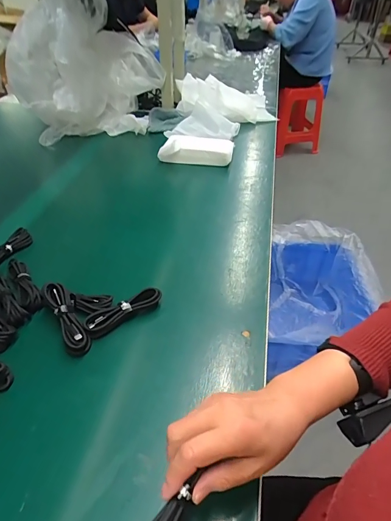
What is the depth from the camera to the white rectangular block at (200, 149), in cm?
84.5
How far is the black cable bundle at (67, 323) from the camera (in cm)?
45.7
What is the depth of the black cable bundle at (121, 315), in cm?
48.3
